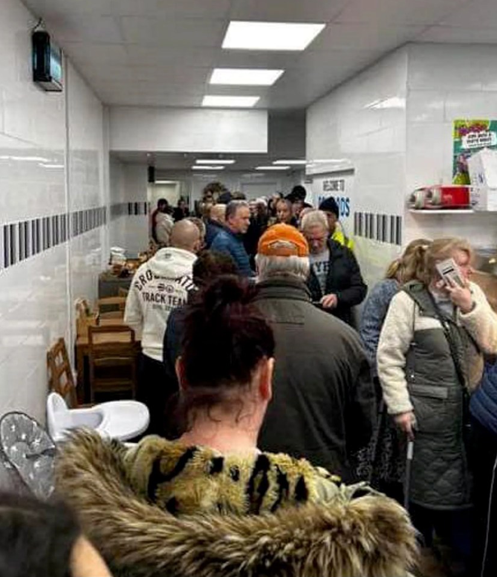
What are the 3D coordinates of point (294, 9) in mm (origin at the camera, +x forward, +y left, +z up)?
(3980, -252, 1543)

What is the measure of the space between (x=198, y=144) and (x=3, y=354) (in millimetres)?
5602

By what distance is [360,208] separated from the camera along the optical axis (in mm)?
6234

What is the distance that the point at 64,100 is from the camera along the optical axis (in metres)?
5.23

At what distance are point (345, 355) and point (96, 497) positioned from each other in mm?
1227

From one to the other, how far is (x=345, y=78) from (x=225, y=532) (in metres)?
5.74

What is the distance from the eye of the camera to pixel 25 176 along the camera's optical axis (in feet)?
12.0

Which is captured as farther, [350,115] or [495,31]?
[350,115]

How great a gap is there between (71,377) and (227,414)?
12.3ft

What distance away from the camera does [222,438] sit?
137cm

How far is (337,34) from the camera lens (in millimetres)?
4613

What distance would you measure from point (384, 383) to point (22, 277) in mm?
1841

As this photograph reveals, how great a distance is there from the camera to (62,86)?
193 inches

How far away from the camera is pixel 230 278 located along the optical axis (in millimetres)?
1563

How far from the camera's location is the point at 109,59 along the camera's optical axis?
5.50 m

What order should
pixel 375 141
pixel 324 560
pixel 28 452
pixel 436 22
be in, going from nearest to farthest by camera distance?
pixel 324 560
pixel 28 452
pixel 436 22
pixel 375 141

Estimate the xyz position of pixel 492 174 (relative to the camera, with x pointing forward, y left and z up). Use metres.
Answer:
(4.53, -1.54, 0.72)

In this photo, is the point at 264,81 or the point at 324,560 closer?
the point at 324,560

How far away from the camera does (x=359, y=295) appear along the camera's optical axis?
192 inches

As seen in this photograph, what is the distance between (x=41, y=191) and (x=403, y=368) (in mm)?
2305

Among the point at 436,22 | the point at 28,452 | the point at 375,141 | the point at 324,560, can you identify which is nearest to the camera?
the point at 324,560

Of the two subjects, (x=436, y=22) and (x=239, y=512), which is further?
(x=436, y=22)

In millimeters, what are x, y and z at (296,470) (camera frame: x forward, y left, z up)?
(1313, -88, -331)
